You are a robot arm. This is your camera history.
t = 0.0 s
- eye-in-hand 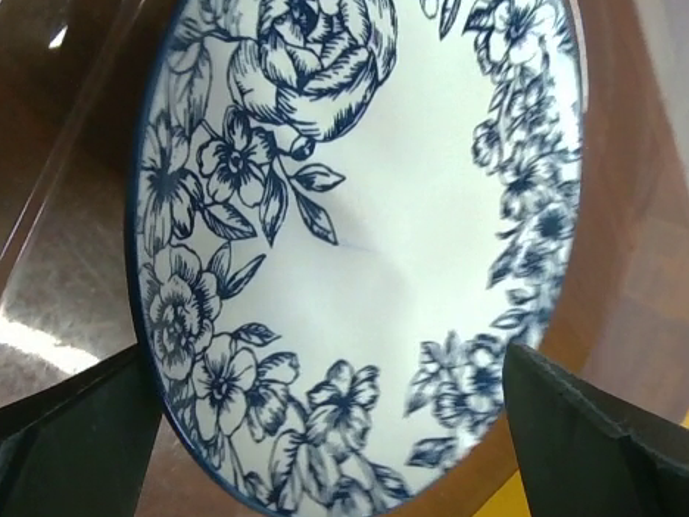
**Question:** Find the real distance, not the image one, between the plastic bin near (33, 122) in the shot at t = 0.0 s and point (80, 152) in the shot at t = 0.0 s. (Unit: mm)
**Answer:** 15

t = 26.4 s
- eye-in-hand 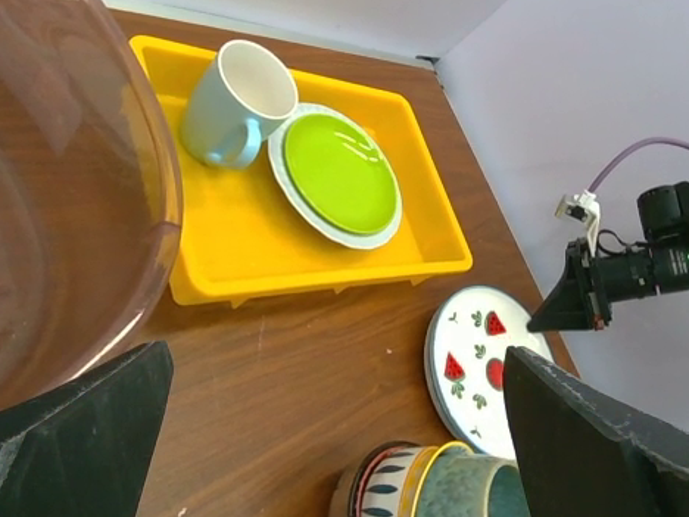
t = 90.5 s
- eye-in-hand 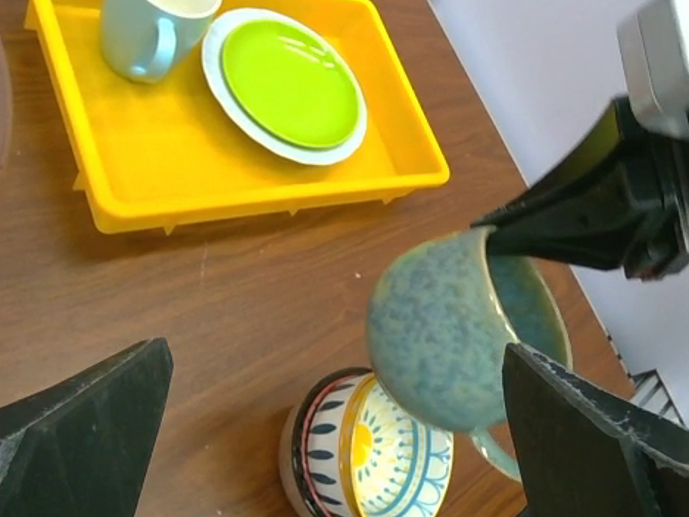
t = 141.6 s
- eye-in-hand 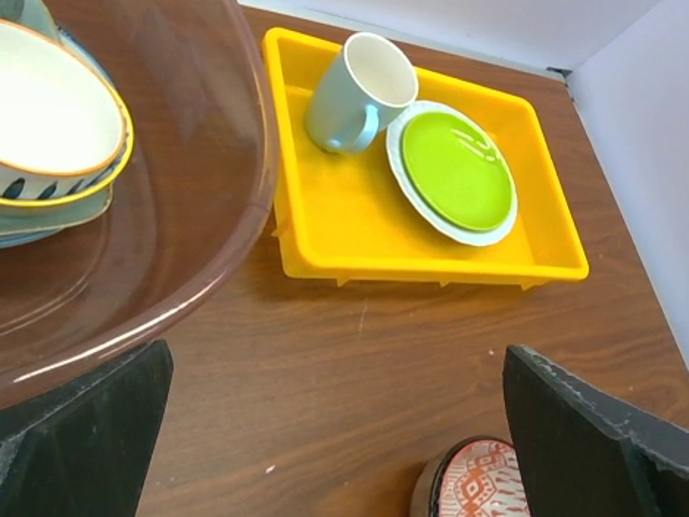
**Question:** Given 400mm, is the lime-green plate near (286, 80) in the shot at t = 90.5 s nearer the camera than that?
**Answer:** no

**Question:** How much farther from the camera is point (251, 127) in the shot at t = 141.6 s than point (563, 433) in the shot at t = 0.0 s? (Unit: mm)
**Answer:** 269

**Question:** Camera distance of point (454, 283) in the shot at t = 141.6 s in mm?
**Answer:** 617

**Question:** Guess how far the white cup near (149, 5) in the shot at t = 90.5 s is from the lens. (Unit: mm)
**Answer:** 428

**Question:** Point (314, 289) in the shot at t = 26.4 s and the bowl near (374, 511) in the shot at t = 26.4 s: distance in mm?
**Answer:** 206

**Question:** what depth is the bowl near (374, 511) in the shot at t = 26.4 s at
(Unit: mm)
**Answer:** 422

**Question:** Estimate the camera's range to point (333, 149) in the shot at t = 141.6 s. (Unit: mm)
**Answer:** 574

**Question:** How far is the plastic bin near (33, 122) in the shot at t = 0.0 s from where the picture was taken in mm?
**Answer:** 168

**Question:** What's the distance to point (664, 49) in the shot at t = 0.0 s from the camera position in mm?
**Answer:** 276

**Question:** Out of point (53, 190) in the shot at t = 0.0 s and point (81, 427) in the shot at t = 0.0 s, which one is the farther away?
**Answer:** point (53, 190) in the shot at t = 0.0 s

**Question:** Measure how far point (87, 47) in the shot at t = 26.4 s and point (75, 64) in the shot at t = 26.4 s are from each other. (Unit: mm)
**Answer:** 17

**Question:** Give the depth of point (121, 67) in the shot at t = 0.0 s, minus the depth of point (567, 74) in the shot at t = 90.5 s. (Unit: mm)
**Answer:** -632

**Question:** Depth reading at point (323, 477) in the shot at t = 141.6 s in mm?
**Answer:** 455

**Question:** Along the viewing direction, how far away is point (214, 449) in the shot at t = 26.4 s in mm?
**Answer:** 455

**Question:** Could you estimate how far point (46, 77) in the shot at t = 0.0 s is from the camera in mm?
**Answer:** 165

